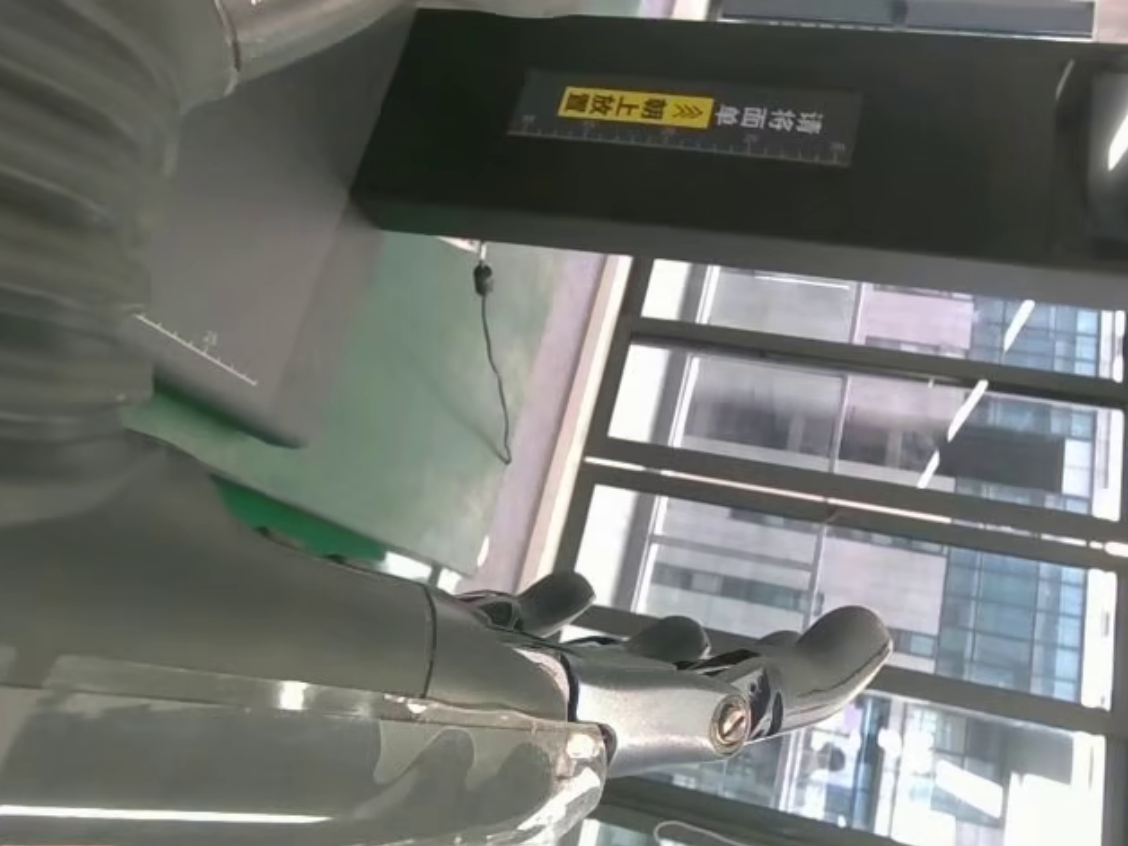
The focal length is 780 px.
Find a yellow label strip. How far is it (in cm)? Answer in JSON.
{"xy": [690, 115], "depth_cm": 43.4}
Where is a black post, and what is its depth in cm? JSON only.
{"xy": [929, 153], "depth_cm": 40.7}
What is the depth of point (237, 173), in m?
0.371
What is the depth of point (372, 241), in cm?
47.7
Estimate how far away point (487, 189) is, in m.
0.439
